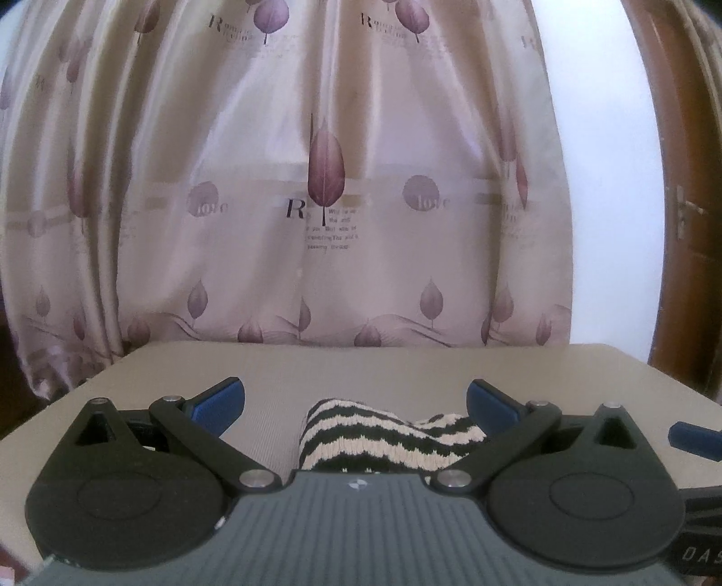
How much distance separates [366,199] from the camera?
0.629 m

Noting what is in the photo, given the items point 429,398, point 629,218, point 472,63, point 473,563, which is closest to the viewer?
point 473,563

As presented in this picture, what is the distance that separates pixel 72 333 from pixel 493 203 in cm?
108.7

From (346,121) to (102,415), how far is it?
637 millimetres

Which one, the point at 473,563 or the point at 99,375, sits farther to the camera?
the point at 99,375

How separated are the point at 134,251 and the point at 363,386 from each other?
536 millimetres

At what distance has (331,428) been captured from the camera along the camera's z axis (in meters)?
0.264

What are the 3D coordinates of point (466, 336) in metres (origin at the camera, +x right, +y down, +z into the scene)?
(0.252, 0.072, 0.735)

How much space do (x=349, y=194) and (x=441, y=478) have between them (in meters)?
0.602

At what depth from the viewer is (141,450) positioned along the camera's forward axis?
6.3cm

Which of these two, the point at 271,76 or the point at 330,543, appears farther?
the point at 271,76

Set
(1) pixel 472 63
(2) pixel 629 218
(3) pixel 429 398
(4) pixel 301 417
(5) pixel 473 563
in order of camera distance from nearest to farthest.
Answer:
(5) pixel 473 563 < (4) pixel 301 417 < (3) pixel 429 398 < (1) pixel 472 63 < (2) pixel 629 218

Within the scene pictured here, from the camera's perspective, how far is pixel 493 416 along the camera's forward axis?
10.8cm

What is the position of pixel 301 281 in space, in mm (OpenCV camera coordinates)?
(-107, -48, 665)

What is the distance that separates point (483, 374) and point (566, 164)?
55.8 centimetres

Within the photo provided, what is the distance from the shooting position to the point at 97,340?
62.2 cm

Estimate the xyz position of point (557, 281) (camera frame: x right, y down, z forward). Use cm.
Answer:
(48.7, -5.8, 70.6)

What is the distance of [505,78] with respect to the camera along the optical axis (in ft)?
1.806

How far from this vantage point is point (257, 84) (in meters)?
0.597

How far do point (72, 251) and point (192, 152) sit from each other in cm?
36.9

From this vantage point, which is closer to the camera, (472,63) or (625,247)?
(472,63)

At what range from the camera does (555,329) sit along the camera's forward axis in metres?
0.738

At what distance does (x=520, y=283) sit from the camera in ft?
2.229
